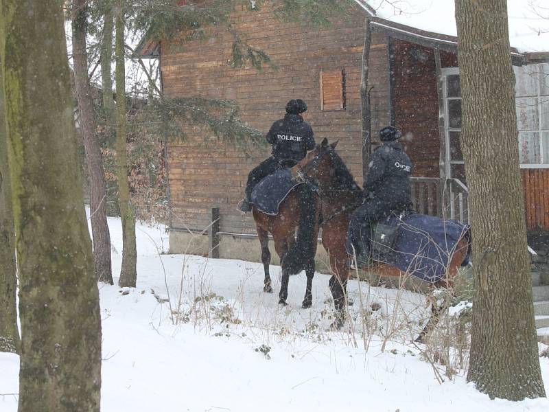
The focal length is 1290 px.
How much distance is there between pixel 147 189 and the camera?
4844 centimetres

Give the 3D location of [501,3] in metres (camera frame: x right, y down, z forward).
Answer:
(1.56, -1.39, 8.89)

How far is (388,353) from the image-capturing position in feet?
37.6

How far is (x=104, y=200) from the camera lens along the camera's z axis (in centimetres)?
1873

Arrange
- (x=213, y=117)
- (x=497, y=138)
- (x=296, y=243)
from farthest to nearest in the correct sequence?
(x=213, y=117)
(x=296, y=243)
(x=497, y=138)

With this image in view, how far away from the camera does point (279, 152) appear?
1781 centimetres

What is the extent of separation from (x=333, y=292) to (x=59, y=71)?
408 inches

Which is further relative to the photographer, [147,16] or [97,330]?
[147,16]

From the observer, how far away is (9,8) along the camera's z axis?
5.63 meters

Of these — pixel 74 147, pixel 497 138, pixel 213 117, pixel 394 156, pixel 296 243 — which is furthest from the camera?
pixel 213 117

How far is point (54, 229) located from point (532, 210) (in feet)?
47.7

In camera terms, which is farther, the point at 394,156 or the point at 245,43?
the point at 245,43

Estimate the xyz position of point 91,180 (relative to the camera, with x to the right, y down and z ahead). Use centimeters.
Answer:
(-273, -38, 1925)

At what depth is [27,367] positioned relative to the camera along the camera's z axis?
19.4 ft

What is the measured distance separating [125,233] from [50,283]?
12.9m

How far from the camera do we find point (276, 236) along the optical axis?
60.0 ft

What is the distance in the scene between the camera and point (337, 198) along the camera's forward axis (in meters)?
15.5

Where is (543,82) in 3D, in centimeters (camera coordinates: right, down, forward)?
(385, -176, 1845)

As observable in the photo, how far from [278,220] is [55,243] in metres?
12.2

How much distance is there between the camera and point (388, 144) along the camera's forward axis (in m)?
14.4

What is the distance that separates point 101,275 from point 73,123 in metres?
13.6

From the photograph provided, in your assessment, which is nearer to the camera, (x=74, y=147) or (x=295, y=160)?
(x=74, y=147)

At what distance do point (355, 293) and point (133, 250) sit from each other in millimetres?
3320
